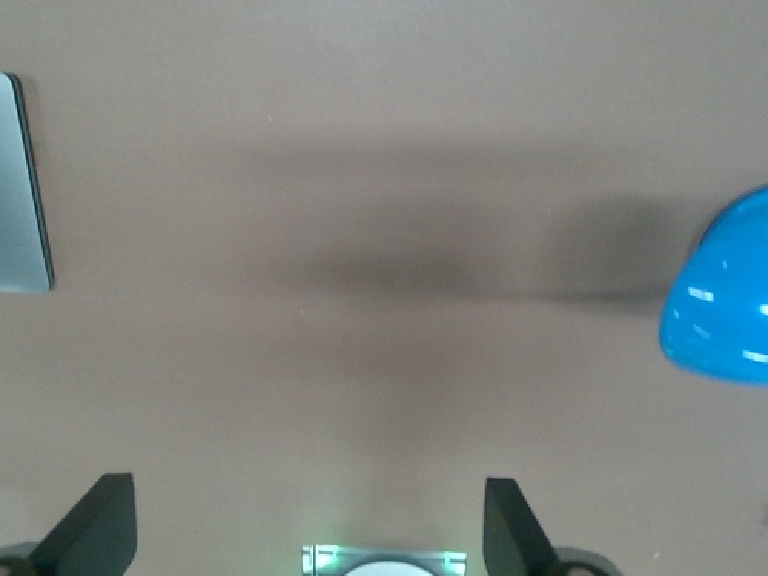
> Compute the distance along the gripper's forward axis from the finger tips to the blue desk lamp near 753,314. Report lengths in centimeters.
16.1cm
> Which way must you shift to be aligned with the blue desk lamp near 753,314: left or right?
right
